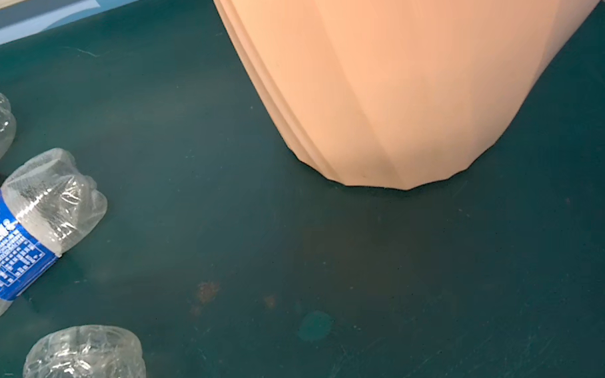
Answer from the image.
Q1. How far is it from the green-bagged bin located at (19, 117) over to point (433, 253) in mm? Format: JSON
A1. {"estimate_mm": null}

